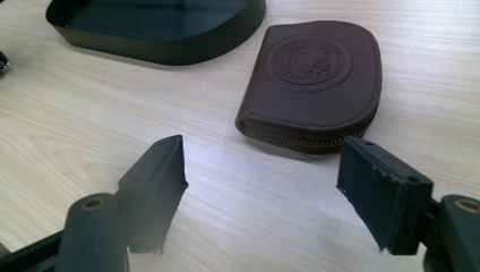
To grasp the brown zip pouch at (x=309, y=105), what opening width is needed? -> The brown zip pouch at (x=309, y=105): about 8.6 cm.
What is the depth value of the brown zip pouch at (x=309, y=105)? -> It's roughly 14.9 cm from the lens.
